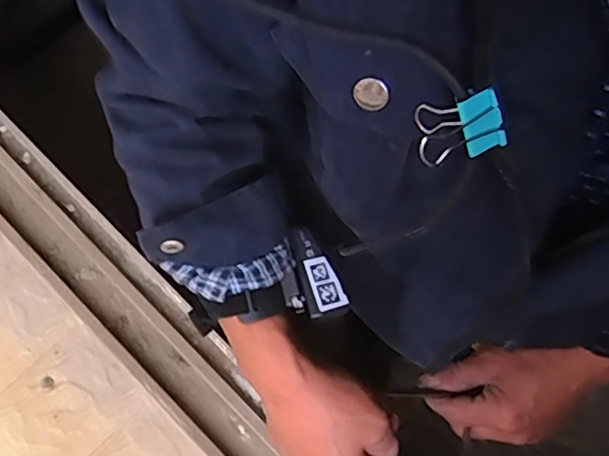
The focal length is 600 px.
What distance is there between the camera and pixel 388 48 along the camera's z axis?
0.236 m

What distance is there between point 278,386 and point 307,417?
0.030 meters

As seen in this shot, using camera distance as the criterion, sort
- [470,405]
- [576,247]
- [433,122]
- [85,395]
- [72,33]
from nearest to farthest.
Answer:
[433,122] → [576,247] → [470,405] → [85,395] → [72,33]

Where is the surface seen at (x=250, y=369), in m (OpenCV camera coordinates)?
(-0.036, 0.093, 0.396)

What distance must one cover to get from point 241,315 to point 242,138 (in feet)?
0.383

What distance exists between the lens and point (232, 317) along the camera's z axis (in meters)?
0.397

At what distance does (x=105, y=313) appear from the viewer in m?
0.571

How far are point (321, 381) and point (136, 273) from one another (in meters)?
0.257

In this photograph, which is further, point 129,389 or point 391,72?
point 129,389

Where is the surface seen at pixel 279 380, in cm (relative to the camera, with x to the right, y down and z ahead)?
(-1.7, 10.0, 39.5)

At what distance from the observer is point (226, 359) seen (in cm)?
56.7

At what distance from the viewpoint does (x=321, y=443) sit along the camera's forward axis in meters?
0.406

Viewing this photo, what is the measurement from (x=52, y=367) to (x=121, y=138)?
287mm

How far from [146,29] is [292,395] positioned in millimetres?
243

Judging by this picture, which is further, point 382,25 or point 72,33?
point 72,33

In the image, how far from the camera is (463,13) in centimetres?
21.9

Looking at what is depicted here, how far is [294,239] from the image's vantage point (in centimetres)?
43.2

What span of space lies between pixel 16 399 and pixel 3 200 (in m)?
0.195

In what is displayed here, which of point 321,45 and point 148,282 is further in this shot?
point 148,282

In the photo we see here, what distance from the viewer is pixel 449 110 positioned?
0.251 metres

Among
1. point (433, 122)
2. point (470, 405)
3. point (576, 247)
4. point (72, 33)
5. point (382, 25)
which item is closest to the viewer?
point (382, 25)

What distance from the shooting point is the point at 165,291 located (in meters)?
0.579

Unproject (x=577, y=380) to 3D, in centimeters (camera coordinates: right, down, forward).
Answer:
(20.8, 11.6, 45.7)
